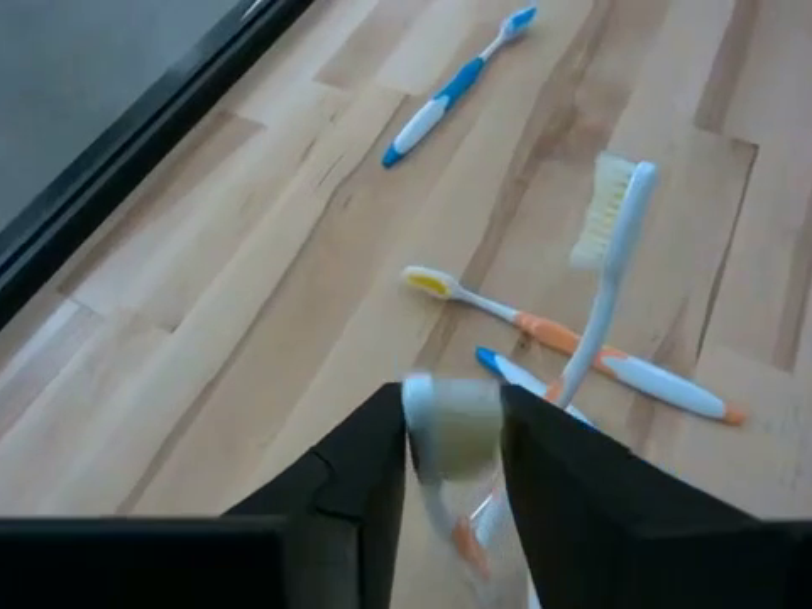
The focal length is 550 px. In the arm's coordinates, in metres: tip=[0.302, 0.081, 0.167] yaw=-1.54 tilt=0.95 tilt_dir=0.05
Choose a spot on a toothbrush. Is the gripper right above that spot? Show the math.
Toothbrush: pixel (428, 115)
Spot straight below the gripper: (453, 404)
Gap right in the image ~ 0.003 m
Gap up in the image ~ 0.272 m
Image right, in the arm's axes = (cos(yaw), sin(yaw)) = (cos(-1.54), sin(-1.54)) = (0.031, -1.000)
Image up, in the arm's axes = (-sin(yaw), cos(yaw)) = (1.000, 0.031)
Move = gap right * image right + gap up * image up = 0.003 * (0.031, -1.000) + 0.272 * (1.000, 0.031) = (0.272, 0.005) m
Target = tip + move = (0.302, 0.081) + (0.272, 0.005) = (0.574, 0.086) m
Length of the move = sqrt(0.272**2 + 0.005**2) = 0.272 m
Lined up (within 0.02 m)? 0.272 >= 0.02, so no
